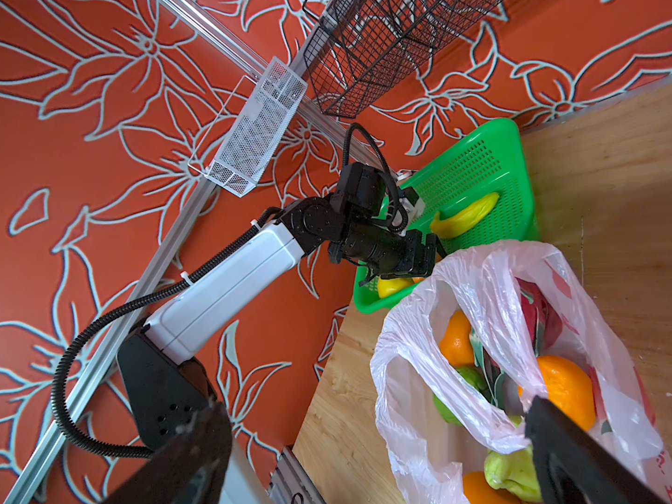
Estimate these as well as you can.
To line the gripper up with the pale pink plastic bag @ (x=427, y=449), it should move 5.0 centimeters to the right and 23.6 centimeters down.
The approach-axis offset between the TCP and the pale pink plastic bag @ (x=427, y=449) is 13.1 centimeters.
